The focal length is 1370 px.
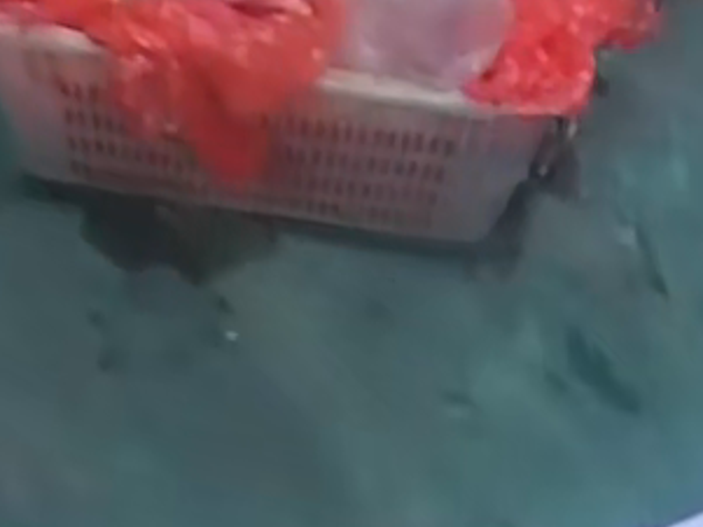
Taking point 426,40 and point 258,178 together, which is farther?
point 258,178

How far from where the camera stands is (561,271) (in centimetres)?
147.9

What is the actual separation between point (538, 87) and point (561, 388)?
0.328 metres

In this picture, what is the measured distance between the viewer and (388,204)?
1410 millimetres

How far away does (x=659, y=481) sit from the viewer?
131.1 centimetres

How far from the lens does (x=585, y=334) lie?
1.420 metres

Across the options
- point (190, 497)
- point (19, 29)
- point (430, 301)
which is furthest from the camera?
point (430, 301)

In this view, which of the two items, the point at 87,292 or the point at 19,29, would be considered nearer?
the point at 19,29

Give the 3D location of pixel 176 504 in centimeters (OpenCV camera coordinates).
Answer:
(-16.2, 22.2, 128.4)

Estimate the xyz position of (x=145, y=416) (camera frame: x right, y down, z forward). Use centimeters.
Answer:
(-19.9, 14.7, 133.7)

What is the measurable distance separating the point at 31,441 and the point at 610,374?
0.569 metres

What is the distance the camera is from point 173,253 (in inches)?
56.17

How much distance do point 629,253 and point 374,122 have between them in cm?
38.6

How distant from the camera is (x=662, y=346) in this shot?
4.644 ft

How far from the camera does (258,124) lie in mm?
1258

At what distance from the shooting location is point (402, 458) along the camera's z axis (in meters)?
1.315

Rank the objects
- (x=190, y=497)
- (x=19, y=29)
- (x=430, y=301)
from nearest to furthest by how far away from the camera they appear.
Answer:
(x=19, y=29)
(x=190, y=497)
(x=430, y=301)

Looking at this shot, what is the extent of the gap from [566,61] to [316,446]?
43.2 cm

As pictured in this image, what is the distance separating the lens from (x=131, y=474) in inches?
51.16

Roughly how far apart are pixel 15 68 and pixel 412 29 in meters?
0.354

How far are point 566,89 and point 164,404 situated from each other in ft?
1.608

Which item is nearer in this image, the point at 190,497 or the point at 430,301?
the point at 190,497

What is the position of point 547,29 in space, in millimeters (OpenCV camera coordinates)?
(175, -209, 1218)
